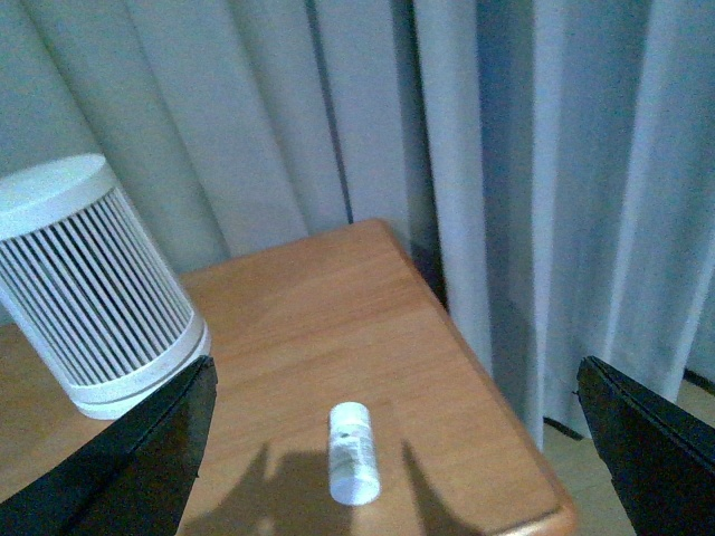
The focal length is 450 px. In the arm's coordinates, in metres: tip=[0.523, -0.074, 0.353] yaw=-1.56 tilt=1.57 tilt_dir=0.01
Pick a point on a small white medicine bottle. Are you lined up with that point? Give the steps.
Small white medicine bottle: at (354, 452)
Where the gripper would land, going straight down: below the image
Offset right in the image ≈ -0.045 m
Offset up in the image ≈ 0.096 m
Image right, in the arm's axes = (cos(yaw), sin(yaw)) = (cos(-1.56), sin(-1.56)) = (0.011, -1.000)
Image up, in the arm's axes = (-sin(yaw), cos(yaw)) = (1.000, 0.011)
Move = offset right × image right + offset up × image up = -0.045 × (0.011, -1.000) + 0.096 × (1.000, 0.011) = (0.096, 0.046) m
Goal = tip + move = (0.523, -0.074) + (0.096, 0.046) = (0.619, -0.028) m
Distance to move = √(0.096² + 0.046²) = 0.106 m
Lined up (within 0.02 m)? 0.106 ≥ 0.02, so no
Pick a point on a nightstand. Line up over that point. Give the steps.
Nightstand: at (336, 324)
Where the gripper would land, going straight down: below the image
Offset right in the image ≈ -0.067 m
Offset up in the image ≈ 0.250 m
Image right, in the arm's axes = (cos(yaw), sin(yaw)) = (cos(-1.56), sin(-1.56)) = (0.011, -1.000)
Image up, in the arm's axes = (-sin(yaw), cos(yaw)) = (1.000, 0.011)
Move = offset right × image right + offset up × image up = -0.067 × (0.011, -1.000) + 0.250 × (1.000, 0.011) = (0.249, 0.070) m
Goal = tip + move = (0.523, -0.074) + (0.249, 0.070) = (0.772, -0.004) m
Distance to move = √(0.249² + 0.070²) = 0.259 m
Already lined up (within 0.02 m)? 0.259 ≥ 0.02, so no
